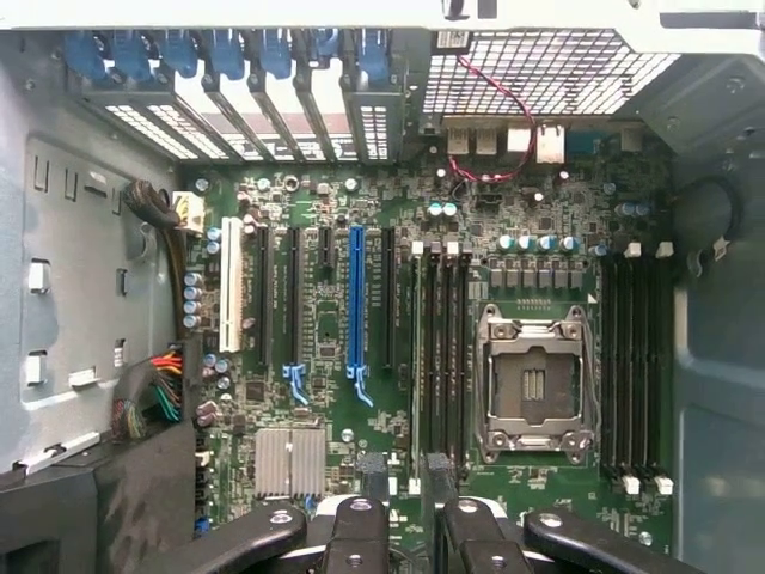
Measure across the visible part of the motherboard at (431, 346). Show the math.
Actual size ≈ 31.1 cm
Edges: (204, 346), (671, 346)
Size in pixels = 671 − 204 = 467 px
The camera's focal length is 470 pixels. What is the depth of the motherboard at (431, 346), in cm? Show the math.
Depth = focal length × actual size / size in pixels = 470 × 31.1 / 467 = 31.3 cm
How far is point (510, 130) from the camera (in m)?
0.288
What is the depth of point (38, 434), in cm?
19.9
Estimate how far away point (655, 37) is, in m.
0.179
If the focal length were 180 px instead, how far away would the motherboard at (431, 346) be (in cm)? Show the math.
Depth = focal length × actual size / size in pixels = 180 × 31.1 / 467 = 12.0 cm
